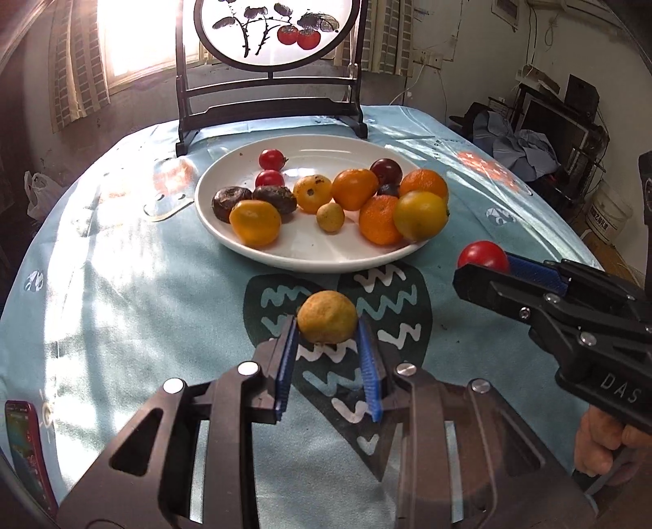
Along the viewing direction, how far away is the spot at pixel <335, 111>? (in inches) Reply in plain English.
Roughly 18.0in.
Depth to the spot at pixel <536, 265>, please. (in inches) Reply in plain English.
Roughly 4.0in.
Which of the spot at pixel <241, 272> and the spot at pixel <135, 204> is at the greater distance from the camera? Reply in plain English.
The more distant is the spot at pixel <135, 204>.
